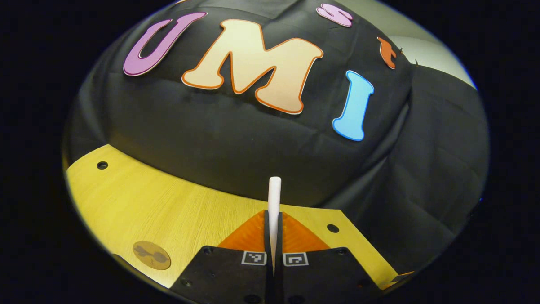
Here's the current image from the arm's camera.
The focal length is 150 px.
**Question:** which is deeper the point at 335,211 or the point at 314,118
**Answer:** point at 335,211

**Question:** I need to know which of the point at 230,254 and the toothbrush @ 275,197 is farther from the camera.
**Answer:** toothbrush @ 275,197

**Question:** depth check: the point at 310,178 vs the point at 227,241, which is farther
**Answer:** point at 310,178

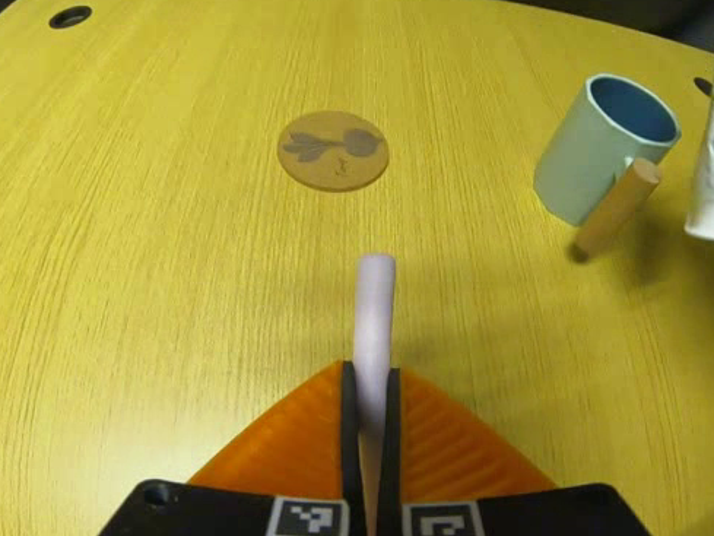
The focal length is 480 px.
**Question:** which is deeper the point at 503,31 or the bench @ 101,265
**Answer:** point at 503,31

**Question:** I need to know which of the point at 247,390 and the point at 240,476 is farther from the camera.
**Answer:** point at 247,390

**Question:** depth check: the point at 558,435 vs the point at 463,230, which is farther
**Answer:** point at 463,230

